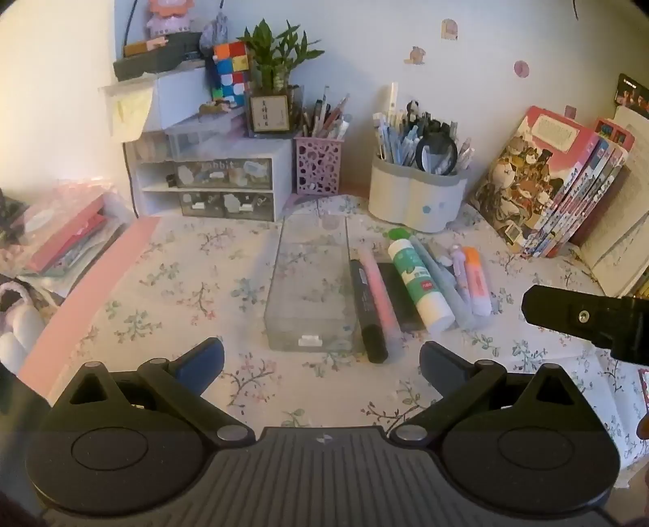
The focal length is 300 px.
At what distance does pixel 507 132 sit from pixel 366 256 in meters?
0.36

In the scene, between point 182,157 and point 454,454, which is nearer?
point 454,454

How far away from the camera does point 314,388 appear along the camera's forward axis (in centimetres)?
22.9

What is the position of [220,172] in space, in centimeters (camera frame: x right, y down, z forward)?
(-13.4, -13.1, 36.6)

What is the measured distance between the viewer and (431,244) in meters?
0.37

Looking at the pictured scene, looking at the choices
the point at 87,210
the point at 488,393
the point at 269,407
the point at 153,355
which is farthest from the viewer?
the point at 87,210

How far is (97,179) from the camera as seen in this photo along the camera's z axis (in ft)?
1.71

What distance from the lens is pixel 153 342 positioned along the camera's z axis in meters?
0.25

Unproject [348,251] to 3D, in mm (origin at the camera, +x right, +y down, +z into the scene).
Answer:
(30, -27, 369)

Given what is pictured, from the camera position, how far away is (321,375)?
0.24 metres

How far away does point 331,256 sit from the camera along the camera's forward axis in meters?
0.36

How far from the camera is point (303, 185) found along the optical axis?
0.47m

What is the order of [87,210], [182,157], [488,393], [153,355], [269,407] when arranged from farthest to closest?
[87,210]
[182,157]
[153,355]
[269,407]
[488,393]

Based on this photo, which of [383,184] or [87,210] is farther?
[87,210]

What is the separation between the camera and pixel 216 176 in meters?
0.37

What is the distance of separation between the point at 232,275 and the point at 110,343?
0.15m

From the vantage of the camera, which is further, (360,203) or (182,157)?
(360,203)

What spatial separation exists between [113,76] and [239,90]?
191 mm

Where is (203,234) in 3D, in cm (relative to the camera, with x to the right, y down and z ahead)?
(-16.0, -5.2, 37.8)

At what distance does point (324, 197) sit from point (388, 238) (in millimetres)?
114

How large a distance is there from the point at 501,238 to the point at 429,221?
12.8 centimetres

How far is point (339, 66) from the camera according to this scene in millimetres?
393

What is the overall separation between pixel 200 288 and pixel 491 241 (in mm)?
395
